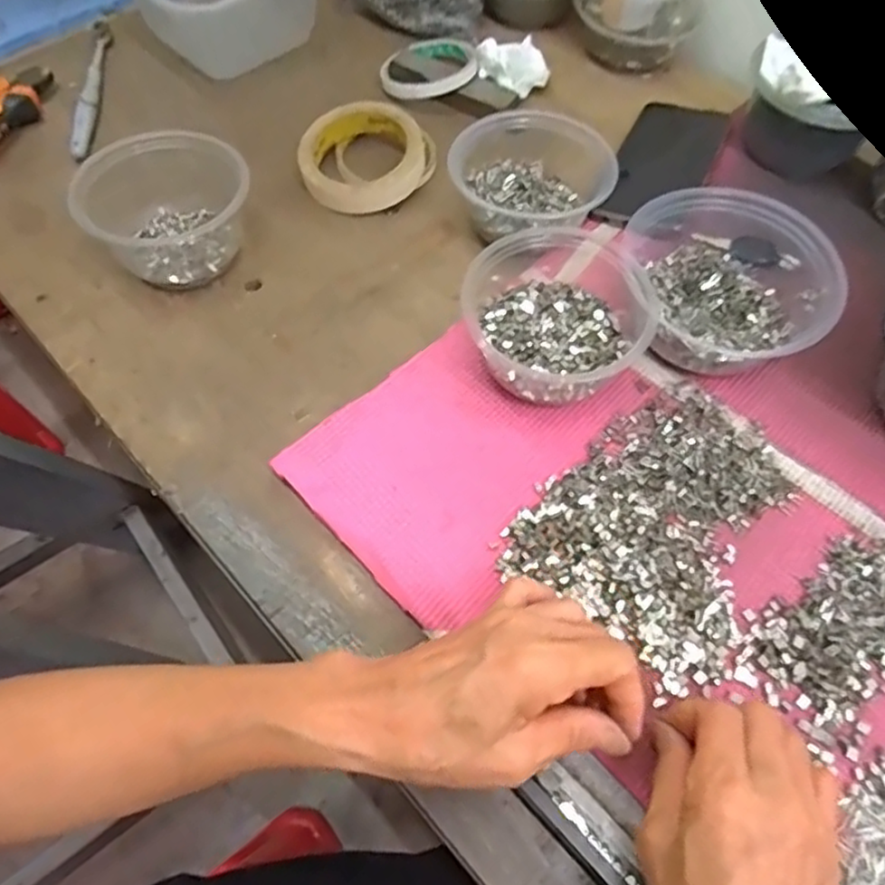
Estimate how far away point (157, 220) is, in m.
0.452
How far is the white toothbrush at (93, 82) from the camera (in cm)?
58.9
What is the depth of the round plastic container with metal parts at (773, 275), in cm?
45.3
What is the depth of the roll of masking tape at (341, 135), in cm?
54.7
